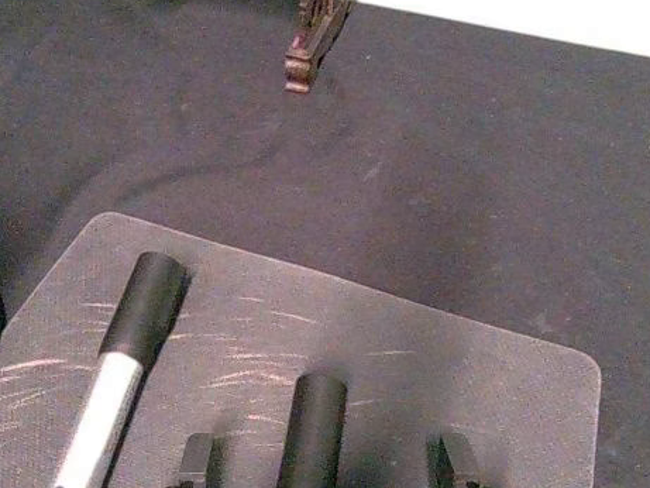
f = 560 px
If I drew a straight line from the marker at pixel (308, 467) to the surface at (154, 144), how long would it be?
roughly 19.1 centimetres
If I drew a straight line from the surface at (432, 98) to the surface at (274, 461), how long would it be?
roughly 21.4 centimetres
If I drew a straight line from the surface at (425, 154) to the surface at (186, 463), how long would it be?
roughly 19.8 centimetres
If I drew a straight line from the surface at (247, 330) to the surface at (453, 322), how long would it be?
roughly 8.4 centimetres
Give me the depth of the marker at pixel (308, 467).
roughly 17.0 centimetres
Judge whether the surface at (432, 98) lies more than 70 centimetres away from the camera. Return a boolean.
false
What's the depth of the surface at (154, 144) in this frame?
roughly 29.0 centimetres
